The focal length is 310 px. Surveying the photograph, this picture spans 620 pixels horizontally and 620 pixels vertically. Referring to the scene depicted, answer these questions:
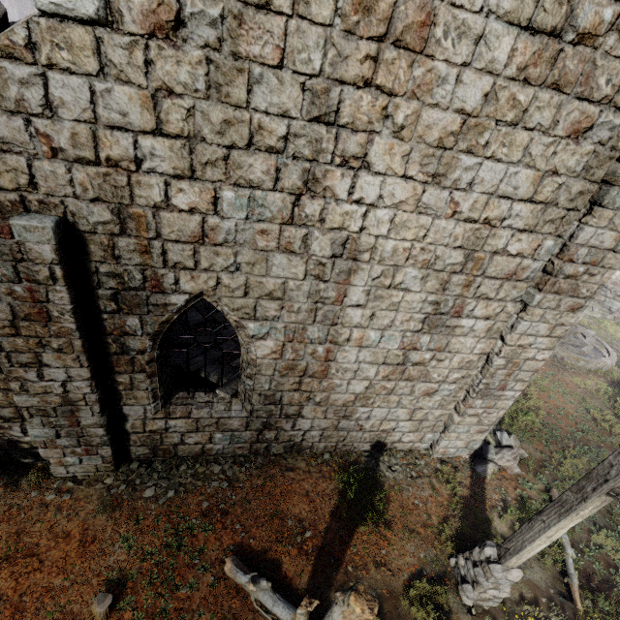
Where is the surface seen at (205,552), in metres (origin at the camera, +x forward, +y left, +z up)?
(6.23, 2.09, -4.87)

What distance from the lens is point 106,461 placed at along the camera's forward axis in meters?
6.95

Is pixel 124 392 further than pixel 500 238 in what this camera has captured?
Yes

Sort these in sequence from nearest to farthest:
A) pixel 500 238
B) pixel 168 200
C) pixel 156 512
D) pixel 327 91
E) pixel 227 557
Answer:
1. pixel 327 91
2. pixel 168 200
3. pixel 500 238
4. pixel 227 557
5. pixel 156 512

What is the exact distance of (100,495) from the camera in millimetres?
6801

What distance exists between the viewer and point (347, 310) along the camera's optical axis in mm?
5949

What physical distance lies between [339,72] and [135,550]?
8.85 meters

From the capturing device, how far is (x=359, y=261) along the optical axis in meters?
5.39

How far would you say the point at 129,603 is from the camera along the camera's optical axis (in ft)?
17.9

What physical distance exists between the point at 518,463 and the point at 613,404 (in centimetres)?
633

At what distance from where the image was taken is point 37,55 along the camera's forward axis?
11.0ft

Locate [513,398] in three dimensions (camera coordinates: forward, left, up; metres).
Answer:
(7.75, -5.10, -2.22)

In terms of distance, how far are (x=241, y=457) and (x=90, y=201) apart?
6.59 m

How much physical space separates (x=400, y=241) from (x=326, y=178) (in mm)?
1674

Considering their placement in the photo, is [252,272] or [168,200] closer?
[168,200]

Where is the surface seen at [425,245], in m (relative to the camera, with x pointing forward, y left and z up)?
(5.38, -2.01, 1.12)

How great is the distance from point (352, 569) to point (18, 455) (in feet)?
25.1

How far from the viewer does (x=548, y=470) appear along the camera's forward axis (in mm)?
9031

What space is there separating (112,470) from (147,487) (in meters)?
0.92

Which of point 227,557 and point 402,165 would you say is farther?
point 227,557

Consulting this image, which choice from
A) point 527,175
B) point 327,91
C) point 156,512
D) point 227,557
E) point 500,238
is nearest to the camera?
point 327,91

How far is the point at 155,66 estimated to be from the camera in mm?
3541

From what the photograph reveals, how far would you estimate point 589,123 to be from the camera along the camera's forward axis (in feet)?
14.9
